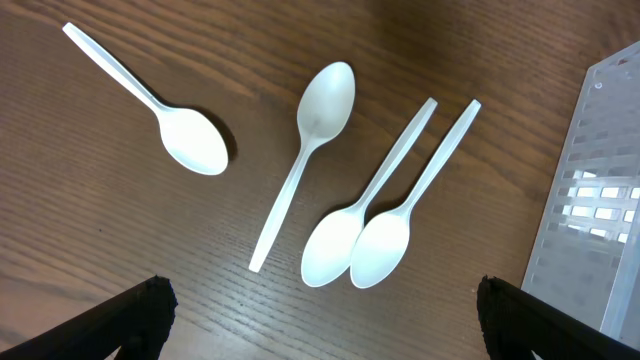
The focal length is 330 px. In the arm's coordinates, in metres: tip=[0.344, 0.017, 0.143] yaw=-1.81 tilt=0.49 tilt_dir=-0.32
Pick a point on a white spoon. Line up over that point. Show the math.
White spoon: at (383, 240)
Going straight down, the gripper lands at: (312, 233)
Error right in the image ≈ 0.053 m
Error up in the image ≈ -0.005 m
Image right, in the arm's axes = (cos(yaw), sin(yaw)) = (cos(-1.81), sin(-1.81)) = (-0.237, -0.972)
Image up, in the arm's axes = (-sin(yaw), cos(yaw)) = (0.972, -0.237)
Move = error right × image right + error up × image up = 0.053 × (-0.237, -0.972) + (-0.005) × (0.972, -0.237) = (-0.017, -0.050) m
New position = tip + move = (0.344, 0.017) + (-0.017, -0.050) = (0.327, -0.033) m
Distance to move = √((-0.017)² + (-0.050)²) = 0.053 m
Lined up before the move (within 0.02 m)? 0.053 ≥ 0.02, so no
